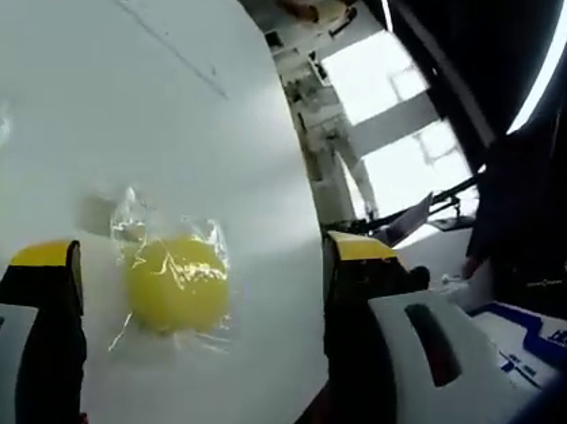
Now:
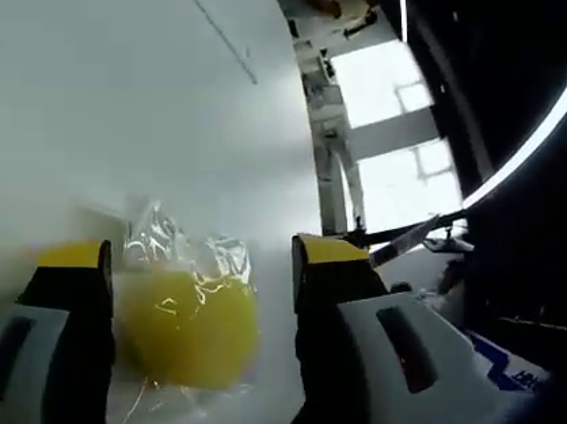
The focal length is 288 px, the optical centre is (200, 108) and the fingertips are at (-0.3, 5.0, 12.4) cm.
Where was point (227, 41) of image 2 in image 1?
[195, 67]
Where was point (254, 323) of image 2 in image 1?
[229, 283]
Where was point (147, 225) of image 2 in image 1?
[127, 208]
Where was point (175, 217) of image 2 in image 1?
[151, 199]
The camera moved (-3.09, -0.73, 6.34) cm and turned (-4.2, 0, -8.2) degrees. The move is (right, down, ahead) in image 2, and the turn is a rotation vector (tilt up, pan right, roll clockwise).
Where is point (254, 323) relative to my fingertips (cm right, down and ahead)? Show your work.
In image 1: (229, 283)
Lens distortion: too large to triangulate
Estimated depth ≈ 14.3 cm
Right of the camera ≈ 3.4 cm
Down from the camera ≈ 13.7 cm
From the fingertips = (right, down, depth) - fingertips = (3.4, 13.7, 14.3) - (-0.3, 5.0, 12.4) = (3.7, 8.7, 1.9) cm
Would closing now pinch that exact spot? no
